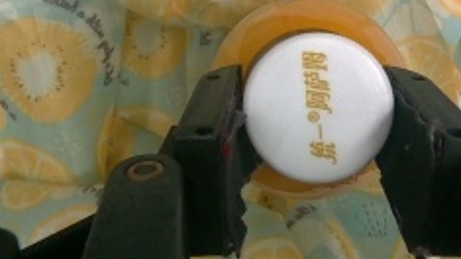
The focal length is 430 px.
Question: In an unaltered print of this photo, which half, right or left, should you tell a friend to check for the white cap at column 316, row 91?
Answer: right

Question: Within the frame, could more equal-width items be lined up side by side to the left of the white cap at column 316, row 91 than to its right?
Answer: yes

